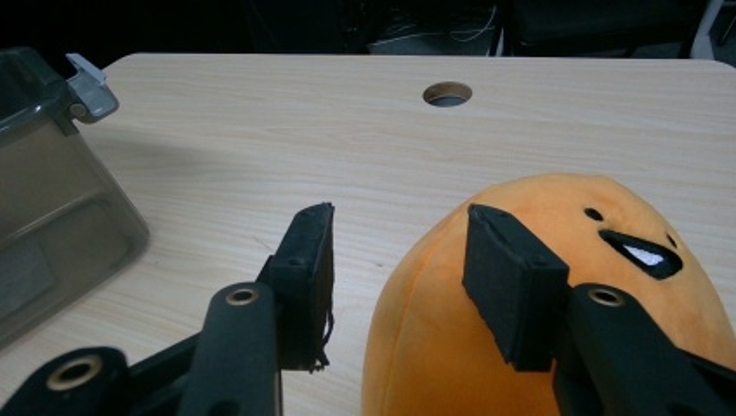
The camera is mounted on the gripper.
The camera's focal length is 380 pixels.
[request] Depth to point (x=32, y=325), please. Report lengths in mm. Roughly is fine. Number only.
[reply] 254
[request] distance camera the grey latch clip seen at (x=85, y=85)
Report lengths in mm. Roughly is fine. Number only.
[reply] 244
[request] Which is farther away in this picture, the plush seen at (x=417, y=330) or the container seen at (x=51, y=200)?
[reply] container
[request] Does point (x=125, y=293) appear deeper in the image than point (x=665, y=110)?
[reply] No.
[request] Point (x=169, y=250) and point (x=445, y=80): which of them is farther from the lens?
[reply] point (x=445, y=80)
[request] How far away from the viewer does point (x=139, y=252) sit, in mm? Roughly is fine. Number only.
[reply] 288
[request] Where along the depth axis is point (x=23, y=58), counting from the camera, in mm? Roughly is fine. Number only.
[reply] 260
